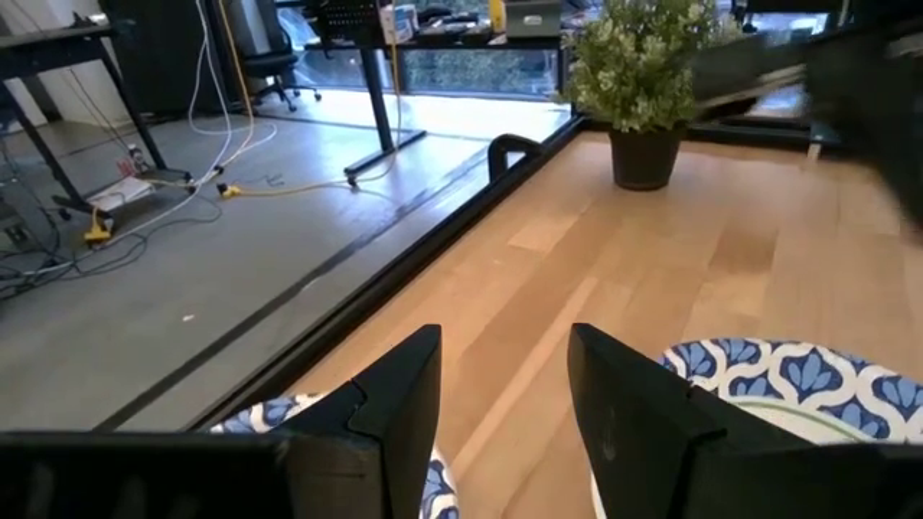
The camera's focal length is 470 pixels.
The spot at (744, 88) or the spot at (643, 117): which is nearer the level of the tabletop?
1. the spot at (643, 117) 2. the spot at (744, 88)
1
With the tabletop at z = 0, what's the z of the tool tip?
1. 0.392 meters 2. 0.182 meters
2
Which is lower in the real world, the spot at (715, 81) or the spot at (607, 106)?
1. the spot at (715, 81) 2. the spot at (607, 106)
2
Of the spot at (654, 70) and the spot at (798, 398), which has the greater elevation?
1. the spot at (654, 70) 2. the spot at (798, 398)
1
